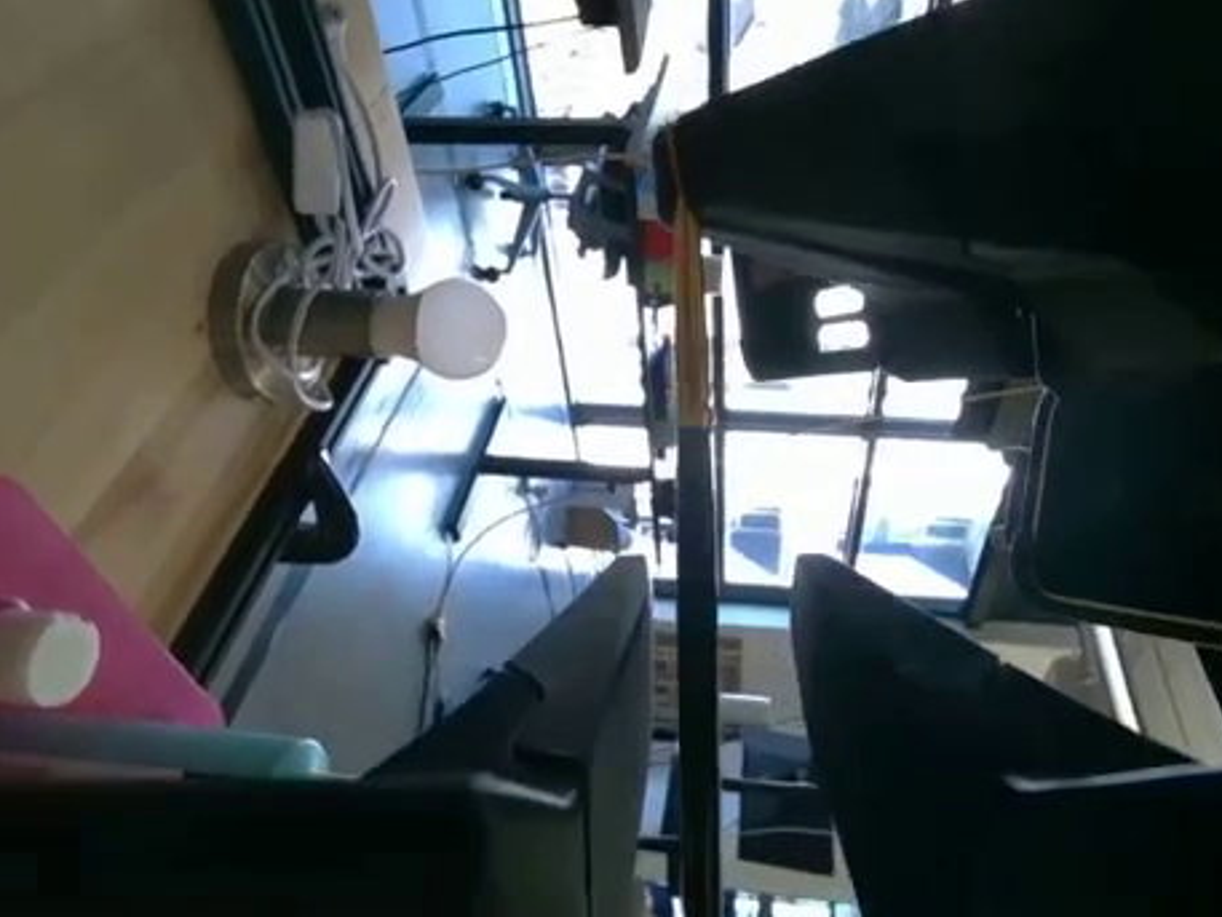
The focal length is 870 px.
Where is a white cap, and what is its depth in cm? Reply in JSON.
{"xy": [33, 650], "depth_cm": 24.3}
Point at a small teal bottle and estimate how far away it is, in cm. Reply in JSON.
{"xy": [14, 744], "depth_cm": 31.9}
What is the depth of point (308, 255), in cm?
50.3
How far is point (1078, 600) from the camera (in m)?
0.162
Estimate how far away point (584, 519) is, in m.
4.658
